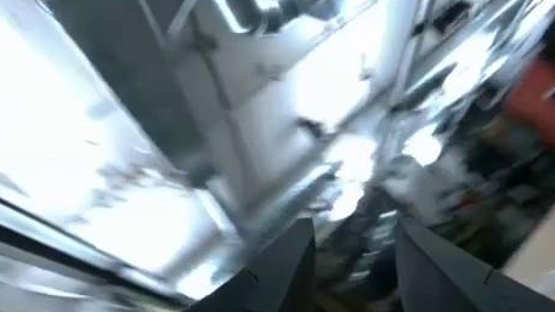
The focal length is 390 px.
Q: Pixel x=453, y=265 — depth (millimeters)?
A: 74 mm
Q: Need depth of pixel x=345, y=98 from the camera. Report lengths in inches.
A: 47.8 in
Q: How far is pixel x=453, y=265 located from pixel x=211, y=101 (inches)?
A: 32.3 in
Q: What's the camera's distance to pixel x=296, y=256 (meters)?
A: 0.079 m
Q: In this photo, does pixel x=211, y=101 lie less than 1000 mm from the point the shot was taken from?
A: yes
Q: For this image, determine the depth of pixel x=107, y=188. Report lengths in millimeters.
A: 814 mm
